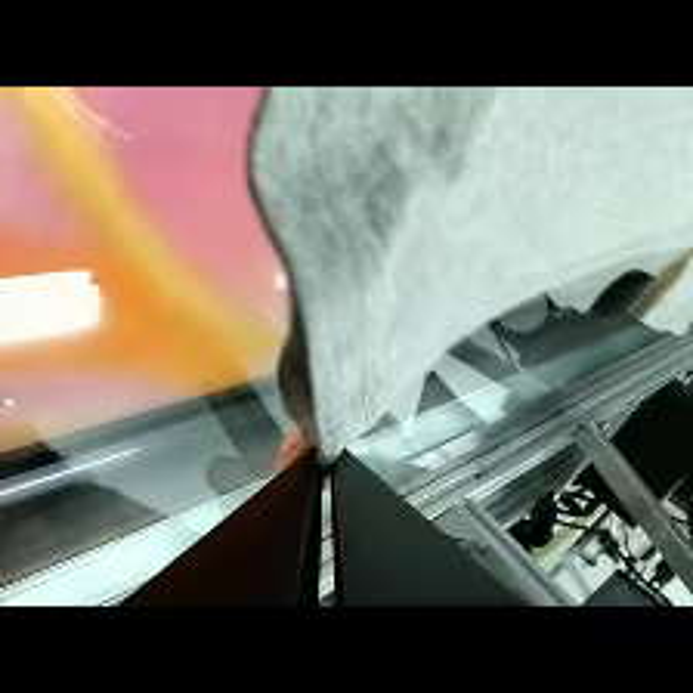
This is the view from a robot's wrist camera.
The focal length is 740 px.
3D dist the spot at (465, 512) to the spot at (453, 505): 1 centimetre.
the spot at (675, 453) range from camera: 67 centimetres.
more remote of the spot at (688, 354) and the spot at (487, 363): The spot at (688, 354).
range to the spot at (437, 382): 35 centimetres.
